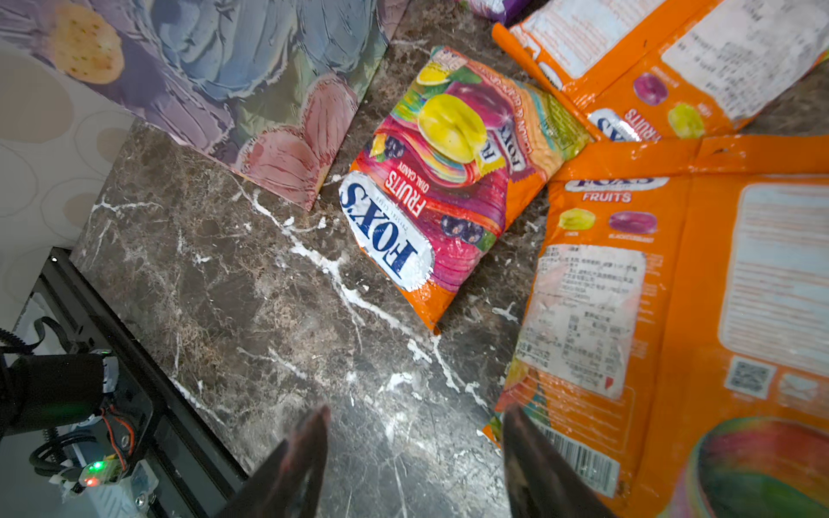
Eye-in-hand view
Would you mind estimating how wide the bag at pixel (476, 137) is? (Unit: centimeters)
13.1 centimeters.

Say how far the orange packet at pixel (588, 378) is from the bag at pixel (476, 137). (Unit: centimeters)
12.6 centimeters.

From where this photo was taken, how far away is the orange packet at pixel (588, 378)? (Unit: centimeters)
12.5 centimeters.

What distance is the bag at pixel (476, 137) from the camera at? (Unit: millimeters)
165 millimeters.

